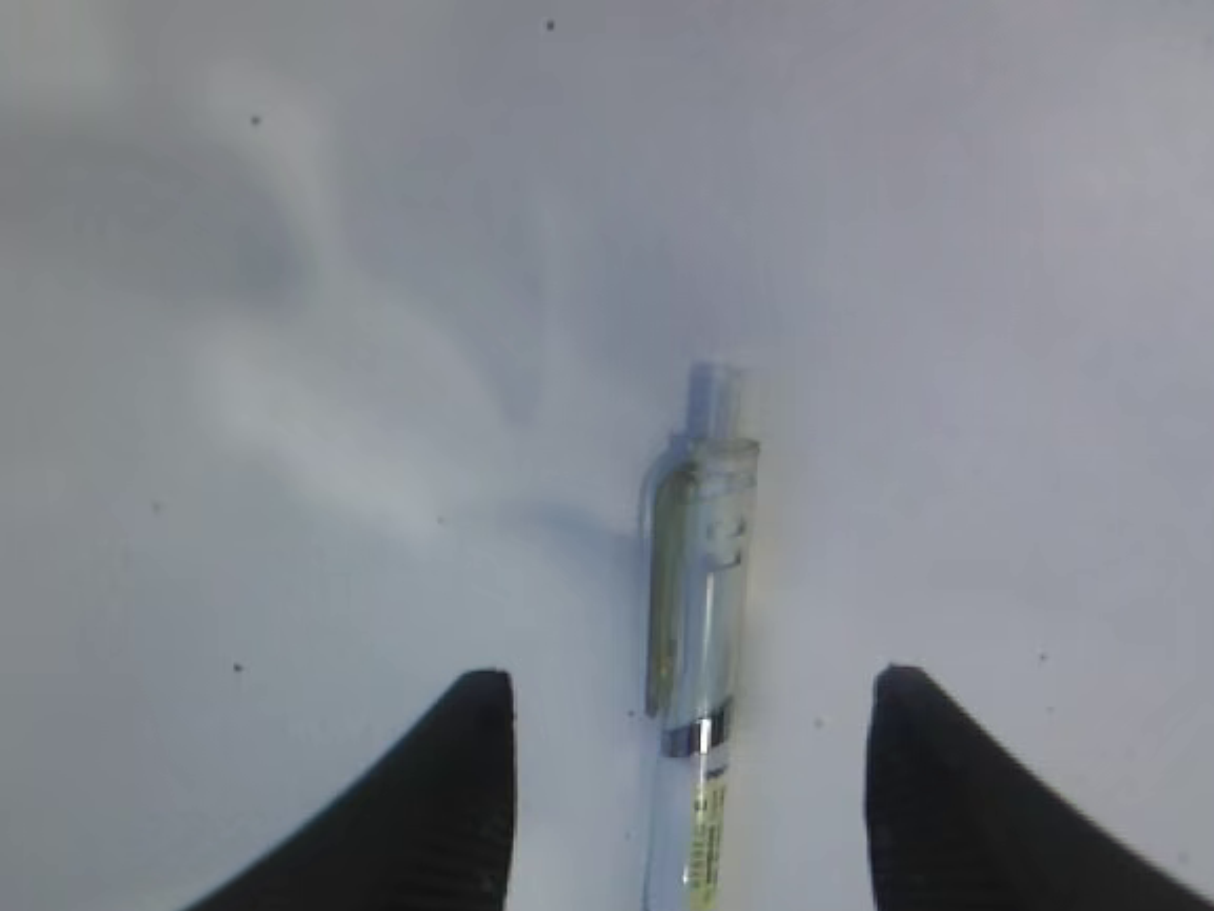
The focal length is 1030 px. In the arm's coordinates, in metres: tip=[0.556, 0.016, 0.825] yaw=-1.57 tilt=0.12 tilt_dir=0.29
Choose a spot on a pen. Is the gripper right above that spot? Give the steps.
Pen: at (695, 609)
Where the gripper would land: (699, 605)
Error right in the image ≈ -0.001 m
Error up in the image ≈ -0.001 m
Image right, in the arm's axes = (cos(yaw), sin(yaw)) = (cos(-1.57), sin(-1.57)) = (0.001, -1.000)
Image up, in the arm's axes = (-sin(yaw), cos(yaw)) = (1.000, 0.001)
Move = error right × image right + error up × image up = -0.001 × (0.001, -1.000) + (-0.001) × (1.000, 0.001) = (-0.001, 0.001) m
Goal = tip + move = (0.556, 0.016) + (-0.001, 0.001) = (0.555, 0.017) m
Length of the move = √((-0.001)² + 0.001²) = 0.001 m
Lined up (within 0.02 m)? 0.001 < 0.02, so yes
